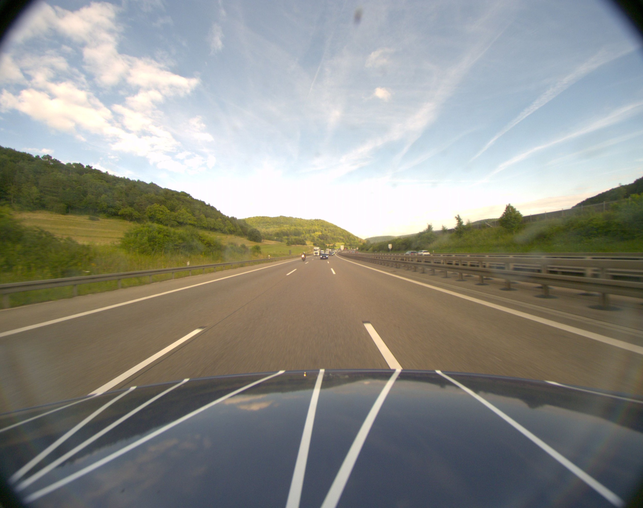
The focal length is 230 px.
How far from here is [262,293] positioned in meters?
9.67

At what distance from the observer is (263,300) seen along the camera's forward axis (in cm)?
816

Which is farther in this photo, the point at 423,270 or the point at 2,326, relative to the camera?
the point at 423,270

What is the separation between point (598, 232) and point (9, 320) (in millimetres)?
50415

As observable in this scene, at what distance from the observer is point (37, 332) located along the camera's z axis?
16.8 ft

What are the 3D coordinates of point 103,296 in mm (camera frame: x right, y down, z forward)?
(-9275, 1673, 9567)

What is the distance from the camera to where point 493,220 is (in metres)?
53.1

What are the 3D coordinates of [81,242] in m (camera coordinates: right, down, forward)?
(-17.49, -0.99, 16.35)

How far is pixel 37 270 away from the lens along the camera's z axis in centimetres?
1179

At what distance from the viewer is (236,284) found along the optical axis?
12363mm

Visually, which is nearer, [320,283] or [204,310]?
[204,310]

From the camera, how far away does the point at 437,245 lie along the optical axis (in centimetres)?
6373

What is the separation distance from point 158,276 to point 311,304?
13.7 meters

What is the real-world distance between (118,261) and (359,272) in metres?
18.5

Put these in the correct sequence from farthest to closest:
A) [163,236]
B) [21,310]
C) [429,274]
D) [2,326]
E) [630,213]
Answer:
[630,213]
[163,236]
[429,274]
[21,310]
[2,326]

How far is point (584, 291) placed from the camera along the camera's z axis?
5.25 metres

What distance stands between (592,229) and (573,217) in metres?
4.82

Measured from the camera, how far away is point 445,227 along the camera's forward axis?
68.2 metres

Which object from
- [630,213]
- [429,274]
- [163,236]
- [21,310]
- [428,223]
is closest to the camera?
[21,310]

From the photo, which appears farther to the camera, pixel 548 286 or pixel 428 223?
pixel 428 223

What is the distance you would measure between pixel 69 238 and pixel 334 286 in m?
20.0

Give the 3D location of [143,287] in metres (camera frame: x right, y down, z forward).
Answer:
(-9.64, 1.63, 12.10)

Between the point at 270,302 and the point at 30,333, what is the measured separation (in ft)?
17.9
